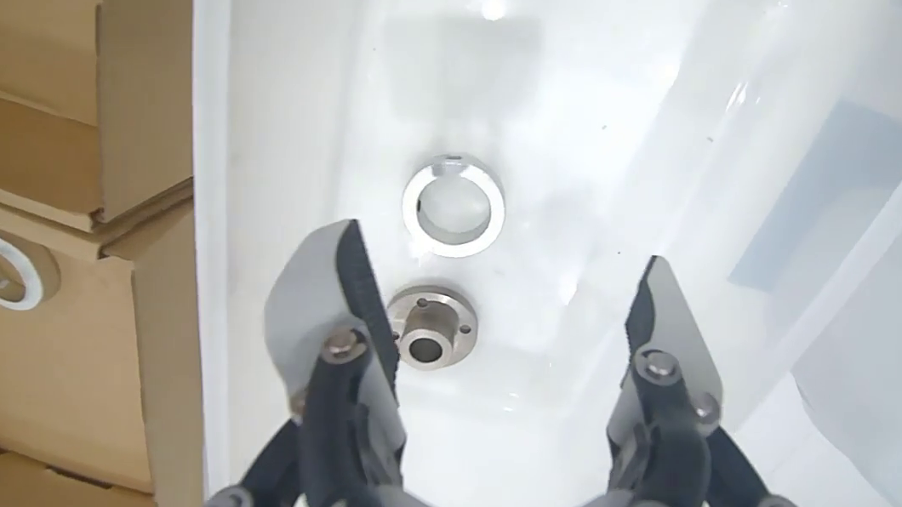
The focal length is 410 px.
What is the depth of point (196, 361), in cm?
24.0
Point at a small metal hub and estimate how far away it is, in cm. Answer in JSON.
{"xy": [434, 325], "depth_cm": 22.0}
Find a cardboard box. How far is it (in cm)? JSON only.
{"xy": [120, 110], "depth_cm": 13.0}
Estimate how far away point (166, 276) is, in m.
0.180
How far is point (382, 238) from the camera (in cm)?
21.9
